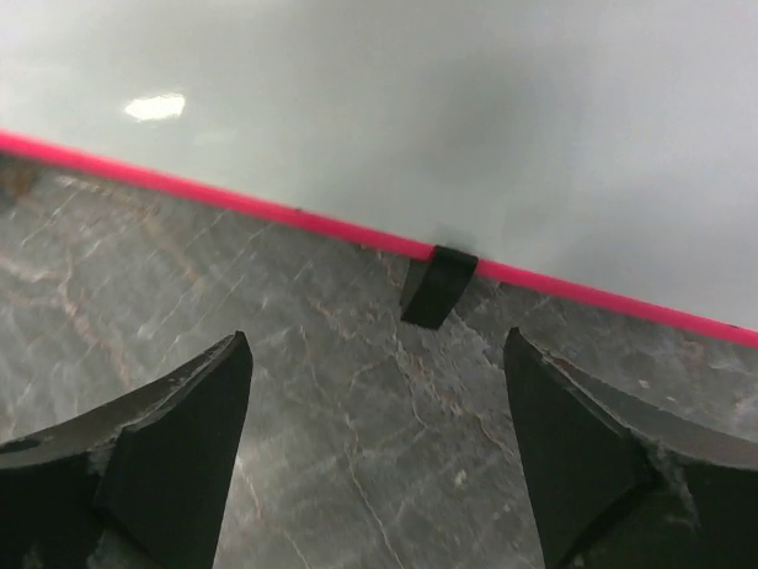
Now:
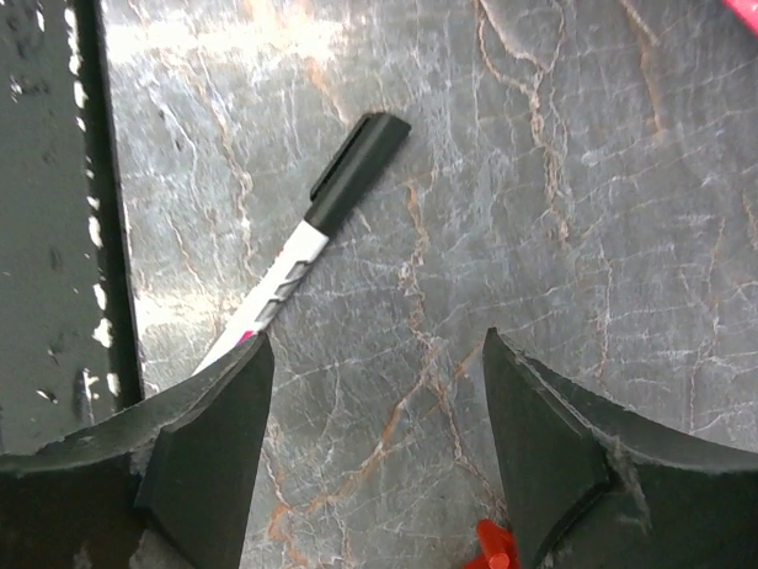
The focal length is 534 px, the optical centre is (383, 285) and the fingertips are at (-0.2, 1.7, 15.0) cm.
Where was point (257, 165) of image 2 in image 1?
out of view
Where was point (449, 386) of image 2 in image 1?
out of view
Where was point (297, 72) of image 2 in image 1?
out of view
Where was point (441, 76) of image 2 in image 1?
out of view
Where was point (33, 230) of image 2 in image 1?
out of view
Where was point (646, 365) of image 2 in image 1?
[301, 488]
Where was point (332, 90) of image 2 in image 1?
out of view
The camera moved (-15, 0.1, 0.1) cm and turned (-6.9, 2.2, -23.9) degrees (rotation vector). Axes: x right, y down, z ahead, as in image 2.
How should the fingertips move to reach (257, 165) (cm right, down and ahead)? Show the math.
In image 1: out of view, so can't triangulate
Depth ≈ 16.7 cm
Right of the camera = (x − centre x) × depth ÷ focal length = (257 − 383) × 16.7 ÷ 534 = -3.9 cm
Down from the camera = (y − centre y) × depth ÷ focal length = (165 − 285) × 16.7 ÷ 534 = -3.8 cm
From the fingertips = (right, down, depth) − fingertips = (-3.9, -3.8, 16.7) − (-0.2, 1.7, 15.0) = (-3.7, -5.5, 1.7) cm
Between the fingers? no
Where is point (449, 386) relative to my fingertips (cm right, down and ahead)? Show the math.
In image 1: out of view, so can't triangulate
Depth ≈ 18.4 cm
Right of the camera = (x − centre x) × depth ÷ focal length = (449 − 383) × 18.4 ÷ 534 = 2.3 cm
Down from the camera = (y − centre y) × depth ÷ focal length = (386 − 285) × 18.4 ÷ 534 = 3.5 cm
From the fingertips = (right, down, depth) − fingertips = (2.3, 3.5, 18.4) − (-0.2, 1.7, 15.0) = (2.5, 1.8, 3.4) cm
Between the fingers? no
